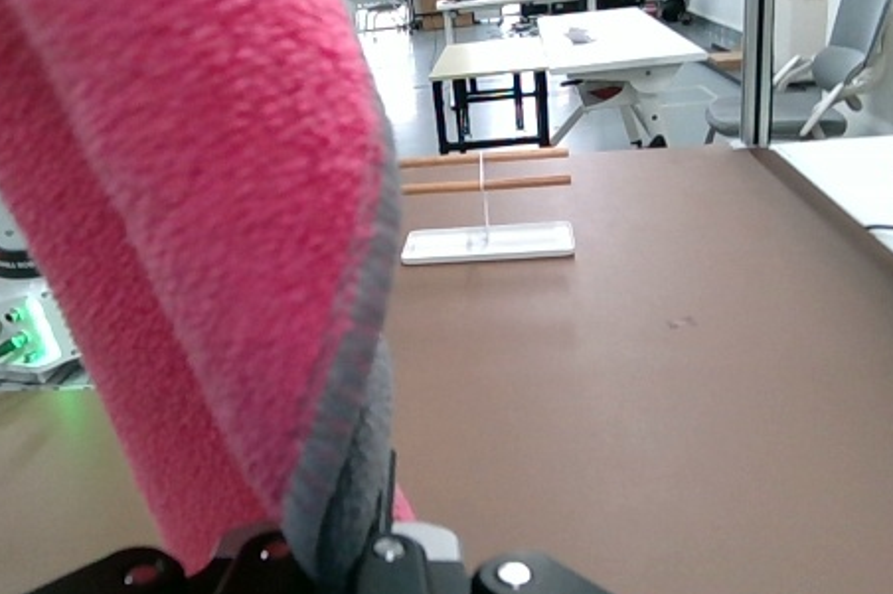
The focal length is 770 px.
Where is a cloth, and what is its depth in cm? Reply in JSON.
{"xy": [206, 212], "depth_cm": 12.2}
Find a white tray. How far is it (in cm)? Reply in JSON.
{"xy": [512, 241], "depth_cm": 106.7}
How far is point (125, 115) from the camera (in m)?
0.12
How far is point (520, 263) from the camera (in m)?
1.01
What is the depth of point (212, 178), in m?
0.12
